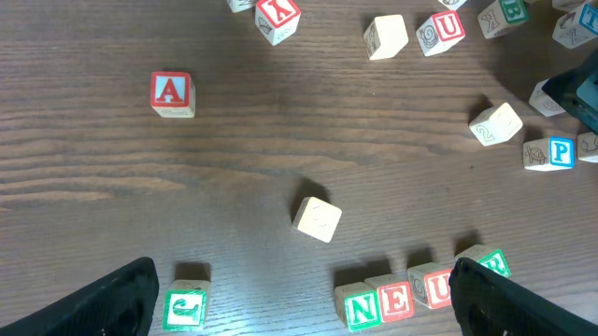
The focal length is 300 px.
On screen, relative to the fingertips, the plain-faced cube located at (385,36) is higher.
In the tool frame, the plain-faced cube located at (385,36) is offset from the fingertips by 81mm to the right, 58mm up and 242mm forward.
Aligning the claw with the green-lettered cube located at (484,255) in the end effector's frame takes 173mm to the right and 125mm down.
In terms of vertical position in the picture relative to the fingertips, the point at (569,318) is further down.
